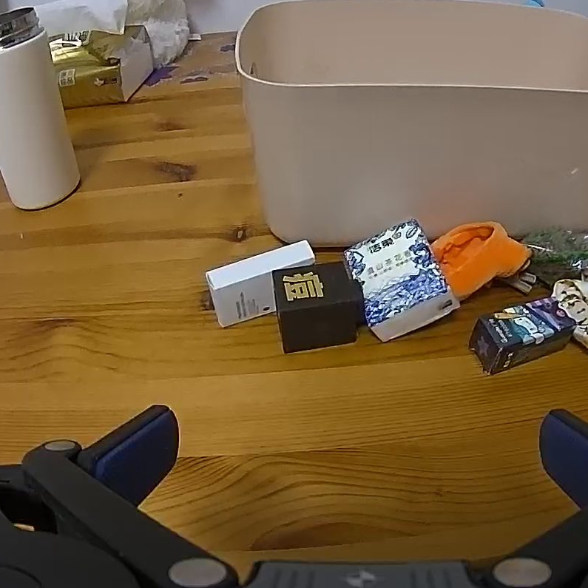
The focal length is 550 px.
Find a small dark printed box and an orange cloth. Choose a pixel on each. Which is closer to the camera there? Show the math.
Small dark printed box: pixel (321, 302), depth ≈ 27.0 cm
Orange cloth: pixel (481, 253), depth ≈ 29.9 cm
Depths: 27.0 < 29.9
Closer to the camera: small dark printed box
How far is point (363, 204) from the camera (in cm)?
31.6
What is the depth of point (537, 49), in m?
0.45
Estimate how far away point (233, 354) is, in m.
0.28
